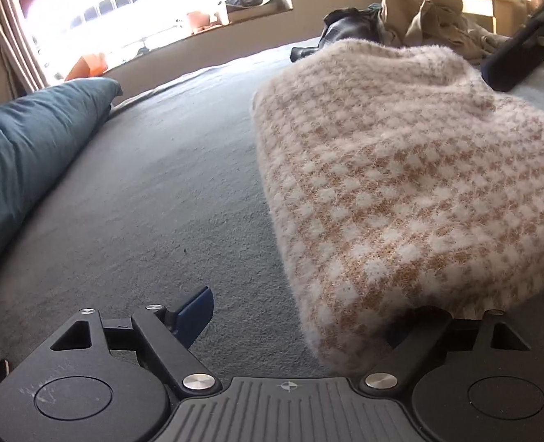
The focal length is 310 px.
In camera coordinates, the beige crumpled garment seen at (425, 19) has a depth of 406 millimetres.
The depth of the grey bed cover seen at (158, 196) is 290 millimetres.
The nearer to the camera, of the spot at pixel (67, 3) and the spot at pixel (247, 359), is the spot at pixel (247, 359).
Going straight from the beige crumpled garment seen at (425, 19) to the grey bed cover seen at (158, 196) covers 518 millimetres.
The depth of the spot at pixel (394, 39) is 461 millimetres.
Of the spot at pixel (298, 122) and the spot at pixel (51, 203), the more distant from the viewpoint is the spot at pixel (51, 203).
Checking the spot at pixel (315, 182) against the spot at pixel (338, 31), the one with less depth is the spot at pixel (315, 182).
